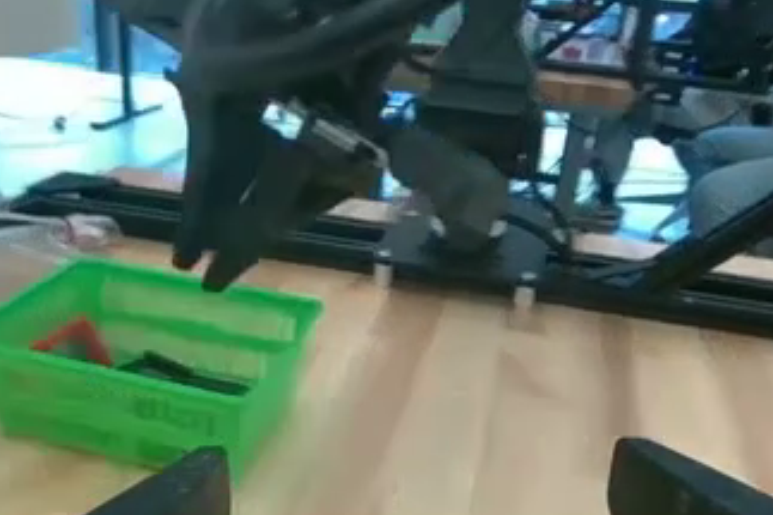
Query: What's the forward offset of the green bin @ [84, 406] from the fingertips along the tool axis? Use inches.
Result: 8.7 in in the pointing direction.
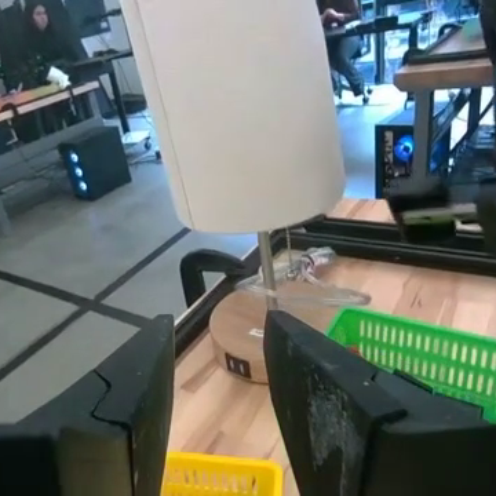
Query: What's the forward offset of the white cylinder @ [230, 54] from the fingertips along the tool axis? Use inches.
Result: 9.3 in in the pointing direction.
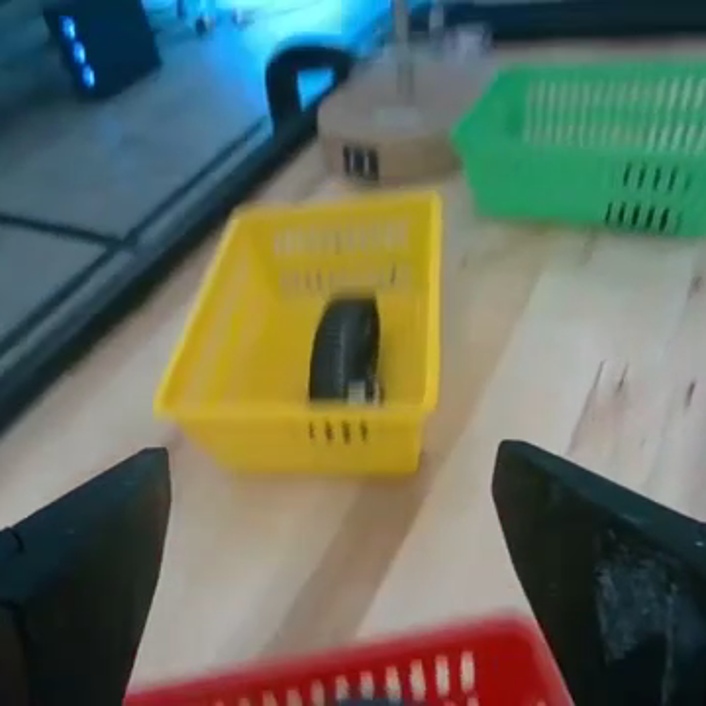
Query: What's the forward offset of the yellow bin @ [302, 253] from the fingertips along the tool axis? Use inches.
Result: 9.9 in in the pointing direction.
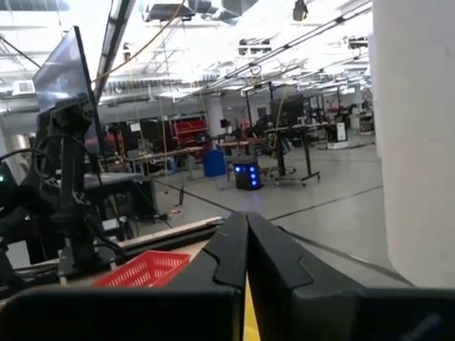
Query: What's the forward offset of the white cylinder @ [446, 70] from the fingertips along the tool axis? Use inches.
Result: 2.5 in in the pointing direction.
